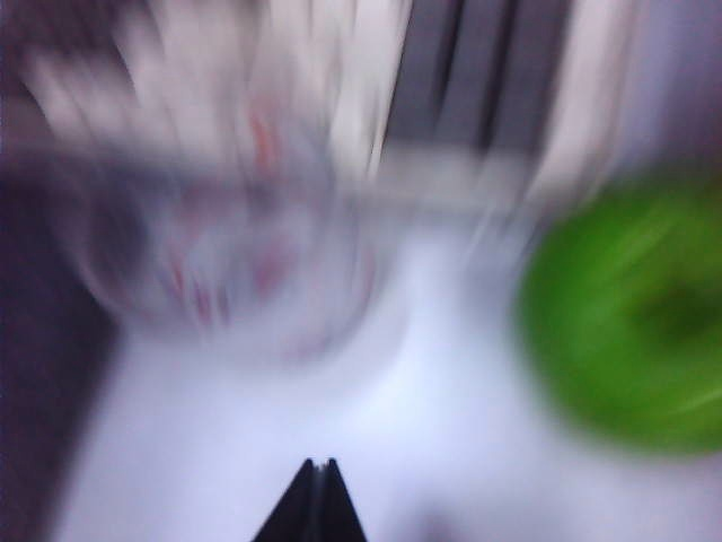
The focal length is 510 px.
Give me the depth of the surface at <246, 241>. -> Roughly 23.7 centimeters.
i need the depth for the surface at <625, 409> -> Roughly 14.1 centimeters.
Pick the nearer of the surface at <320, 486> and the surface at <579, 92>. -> The surface at <320, 486>.
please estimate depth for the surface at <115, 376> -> Roughly 23.7 centimeters.
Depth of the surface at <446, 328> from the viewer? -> Roughly 21.7 centimeters.
